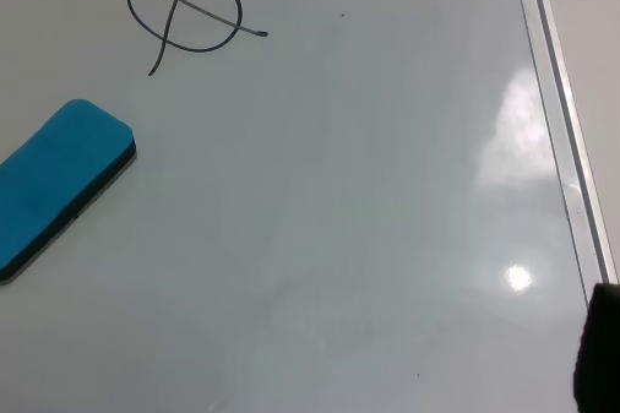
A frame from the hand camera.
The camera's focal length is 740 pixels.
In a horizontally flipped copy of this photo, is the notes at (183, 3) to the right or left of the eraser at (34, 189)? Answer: left
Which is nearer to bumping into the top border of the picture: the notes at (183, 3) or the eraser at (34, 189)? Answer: the notes
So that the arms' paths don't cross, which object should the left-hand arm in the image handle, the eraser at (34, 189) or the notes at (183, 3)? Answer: the eraser
